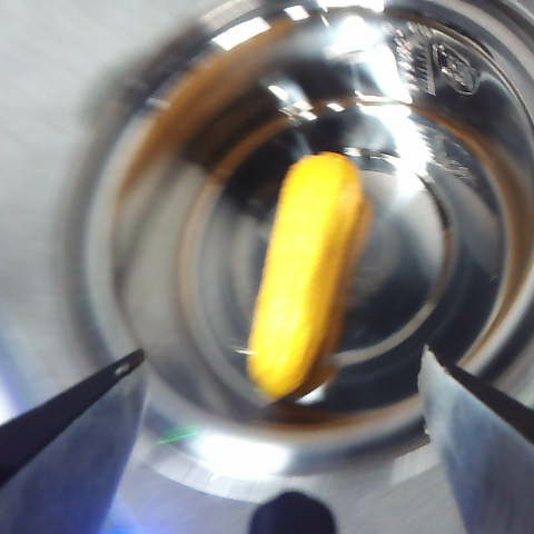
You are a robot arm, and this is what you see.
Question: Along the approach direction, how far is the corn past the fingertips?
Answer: The fingertips would draw even with the corn after a forward move of 10.9cm.

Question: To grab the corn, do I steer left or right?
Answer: Horizontally, the corn is offset from the gripper to the right.

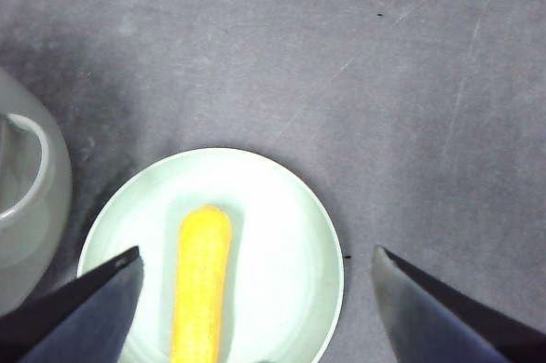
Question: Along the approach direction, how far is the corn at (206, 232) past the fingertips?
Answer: The fingertips would draw even with the corn after a forward move of 16.0cm.

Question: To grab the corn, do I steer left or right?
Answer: Horizontally, the corn is offset from the gripper to the left.

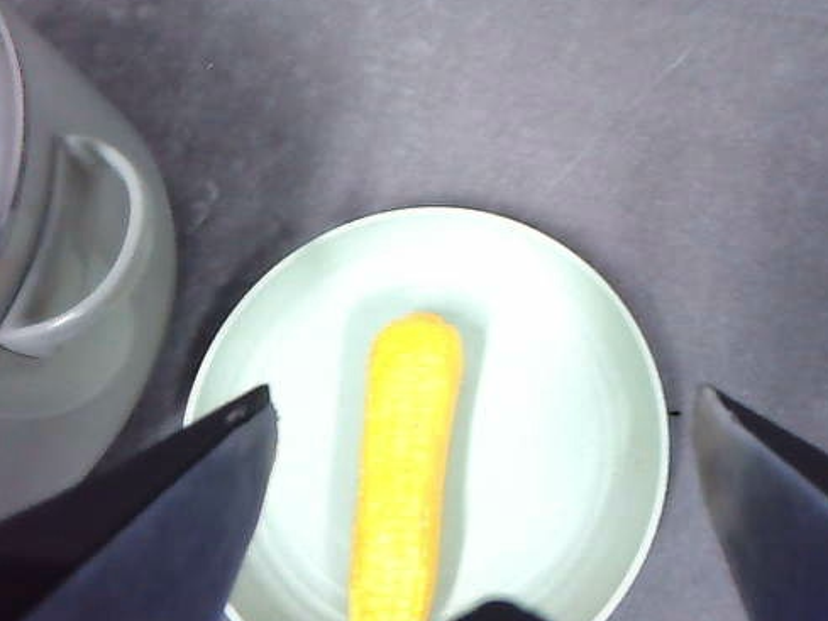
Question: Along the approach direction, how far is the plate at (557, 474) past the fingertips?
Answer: The fingertips would draw even with the plate after a forward move of 15.6cm.

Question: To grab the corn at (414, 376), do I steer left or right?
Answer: Horizontally, the corn is offset from the gripper to the left.

